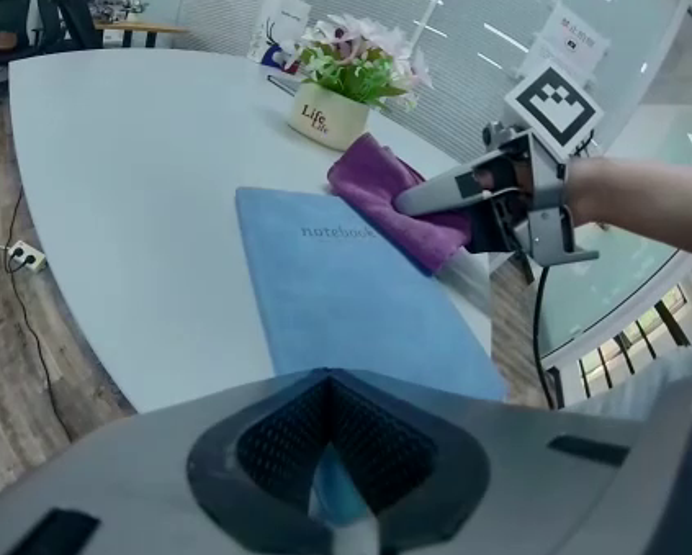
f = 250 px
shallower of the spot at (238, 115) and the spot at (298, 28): the spot at (238, 115)
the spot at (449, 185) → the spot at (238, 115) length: 31.0 cm
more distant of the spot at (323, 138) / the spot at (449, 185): the spot at (323, 138)
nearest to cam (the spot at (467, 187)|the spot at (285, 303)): the spot at (285, 303)
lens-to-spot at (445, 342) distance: 17.0 cm
